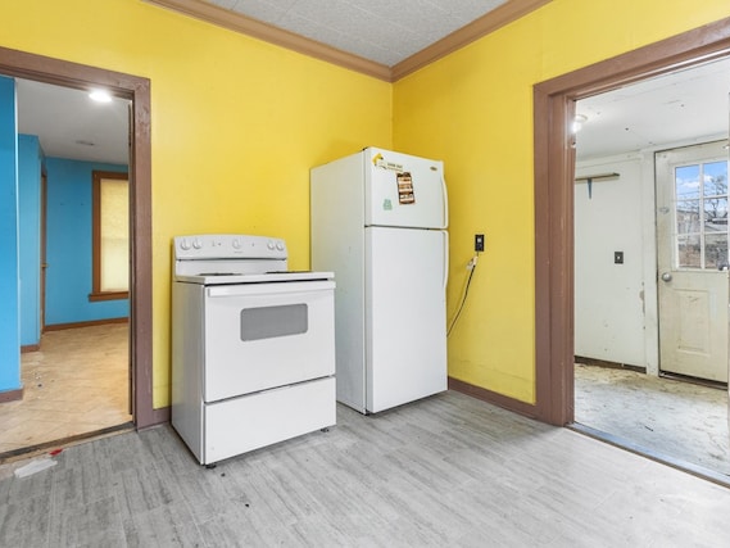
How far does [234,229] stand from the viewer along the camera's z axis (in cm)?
255

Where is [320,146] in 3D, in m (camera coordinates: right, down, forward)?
(-0.35, -0.97, 2.99)

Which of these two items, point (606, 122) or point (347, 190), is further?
point (606, 122)

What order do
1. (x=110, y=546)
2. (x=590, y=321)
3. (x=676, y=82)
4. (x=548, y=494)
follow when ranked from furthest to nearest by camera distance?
(x=590, y=321) → (x=676, y=82) → (x=548, y=494) → (x=110, y=546)

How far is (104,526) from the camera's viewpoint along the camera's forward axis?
4.65 feet

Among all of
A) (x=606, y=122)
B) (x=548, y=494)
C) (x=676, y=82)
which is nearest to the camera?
(x=548, y=494)

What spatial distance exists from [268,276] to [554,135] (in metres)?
1.84

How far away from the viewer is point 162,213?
2.27m

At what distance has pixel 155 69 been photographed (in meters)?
2.24

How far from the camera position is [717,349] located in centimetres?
348

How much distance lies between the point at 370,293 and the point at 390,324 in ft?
0.81

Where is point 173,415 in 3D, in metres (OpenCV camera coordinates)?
(-1.10, 0.81, 2.22)

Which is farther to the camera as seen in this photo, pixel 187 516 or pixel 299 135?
pixel 299 135

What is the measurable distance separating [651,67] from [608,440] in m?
1.90

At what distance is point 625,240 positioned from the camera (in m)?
4.03

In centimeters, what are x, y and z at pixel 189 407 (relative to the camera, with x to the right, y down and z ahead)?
(-90, 68, 197)

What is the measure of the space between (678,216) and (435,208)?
2577mm

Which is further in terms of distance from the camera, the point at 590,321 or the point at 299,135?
the point at 590,321

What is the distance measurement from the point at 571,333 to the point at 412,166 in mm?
1409

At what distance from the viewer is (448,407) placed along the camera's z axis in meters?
2.62

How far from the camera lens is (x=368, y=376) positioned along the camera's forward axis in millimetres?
2445

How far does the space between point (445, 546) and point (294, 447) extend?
3.12 ft

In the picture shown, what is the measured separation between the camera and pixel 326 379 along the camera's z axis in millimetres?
2188
